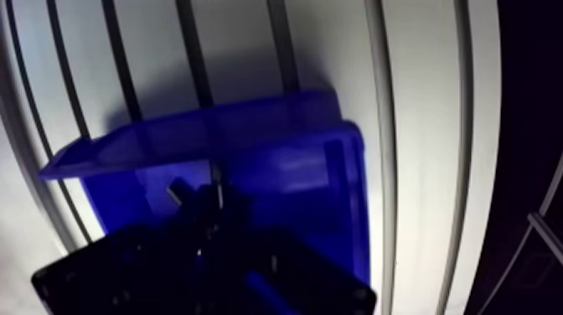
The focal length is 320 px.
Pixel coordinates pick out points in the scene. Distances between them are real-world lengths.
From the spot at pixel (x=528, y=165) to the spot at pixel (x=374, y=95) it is 142.1 cm.
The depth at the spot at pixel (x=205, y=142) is 11.8 cm.
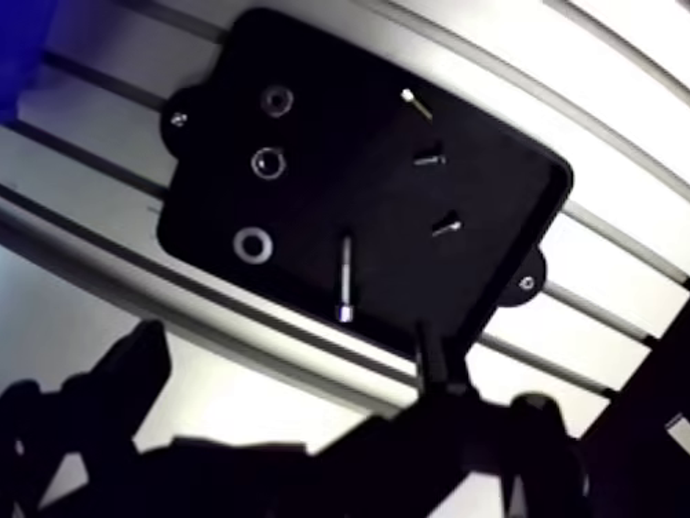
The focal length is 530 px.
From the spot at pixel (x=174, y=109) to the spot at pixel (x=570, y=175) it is 22.0 cm.
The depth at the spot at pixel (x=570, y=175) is 26.4 cm.
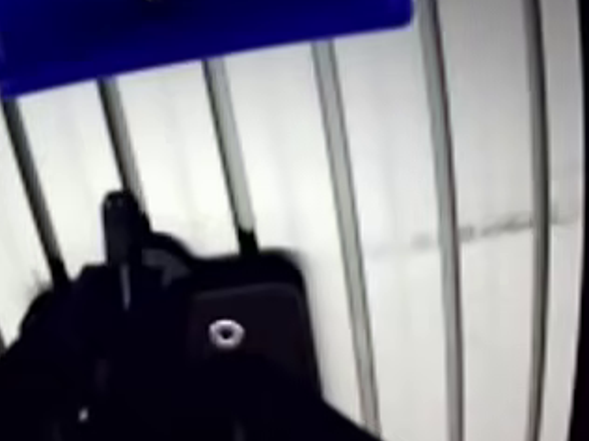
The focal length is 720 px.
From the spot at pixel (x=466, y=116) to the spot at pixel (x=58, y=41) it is 18.9 cm.
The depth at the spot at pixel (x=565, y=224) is 35.4 cm.
